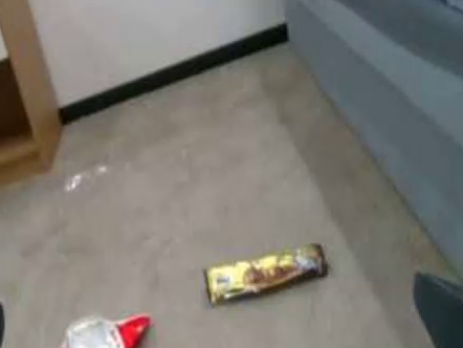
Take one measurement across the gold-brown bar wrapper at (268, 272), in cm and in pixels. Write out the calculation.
Real span ≈ 19.9 cm
Opposite edges: (206, 287), (324, 260)
Span in the image = √((324 − 206)² + (287 − 260)²) = 121 px
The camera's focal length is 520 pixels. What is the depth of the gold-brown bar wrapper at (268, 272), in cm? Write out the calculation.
Depth = focal length × real span / span in the image = 520 × 19.9 / 121 = 85.5 cm
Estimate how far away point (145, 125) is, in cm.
160.9
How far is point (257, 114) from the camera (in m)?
1.40
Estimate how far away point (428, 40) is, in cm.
65.1
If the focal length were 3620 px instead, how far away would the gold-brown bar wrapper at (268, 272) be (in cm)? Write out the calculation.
Depth = focal length × real span / span in the image = 3620 × 19.9 / 121 = 595.4 cm
